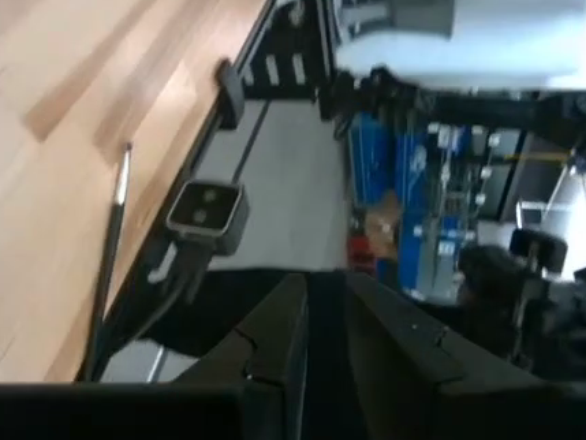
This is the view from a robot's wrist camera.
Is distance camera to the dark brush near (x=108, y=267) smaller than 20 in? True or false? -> true
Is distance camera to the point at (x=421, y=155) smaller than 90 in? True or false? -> false
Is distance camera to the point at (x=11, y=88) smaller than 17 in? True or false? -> true
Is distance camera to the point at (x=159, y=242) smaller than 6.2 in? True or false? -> false
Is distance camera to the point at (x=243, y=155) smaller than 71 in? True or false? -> false
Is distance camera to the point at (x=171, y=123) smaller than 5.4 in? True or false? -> false
